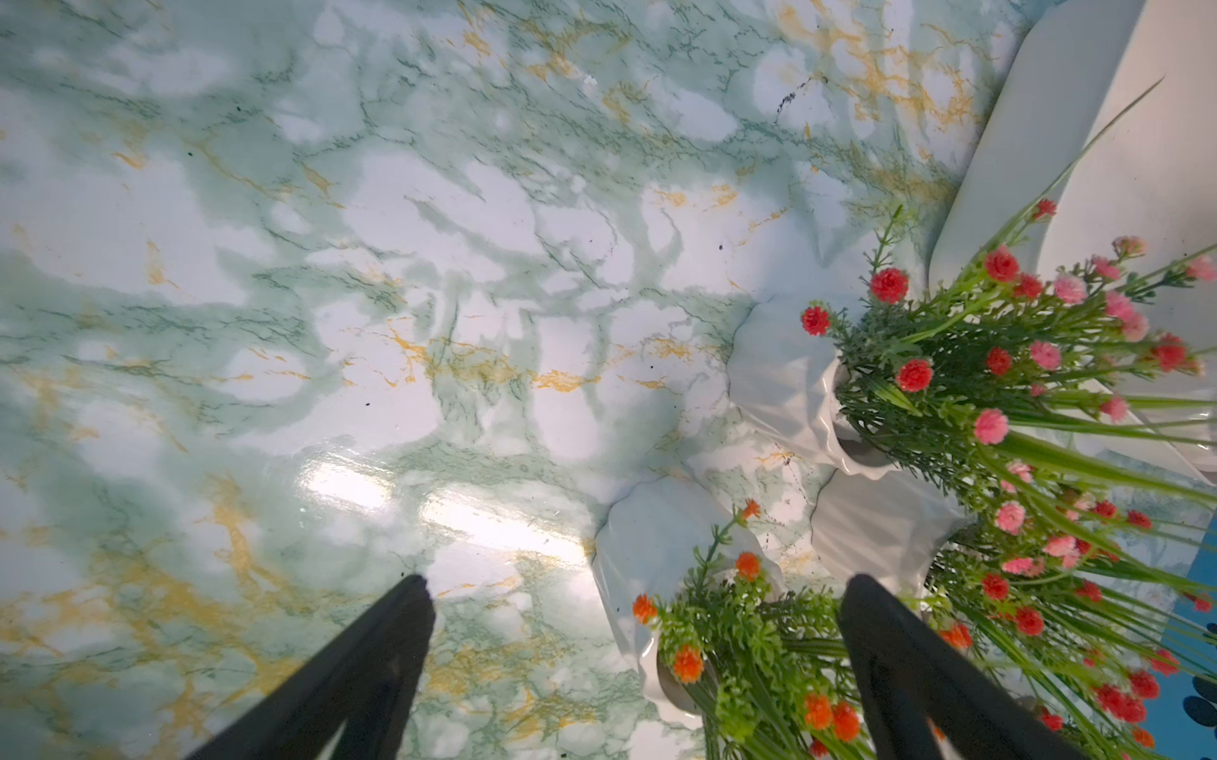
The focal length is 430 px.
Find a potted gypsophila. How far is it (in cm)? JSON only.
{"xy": [754, 655], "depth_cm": 13.4}
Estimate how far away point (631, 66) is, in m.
0.229
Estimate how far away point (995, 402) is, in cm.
15.6
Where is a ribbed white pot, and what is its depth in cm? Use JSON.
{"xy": [783, 365], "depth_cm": 22.3}
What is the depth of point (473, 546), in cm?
23.7
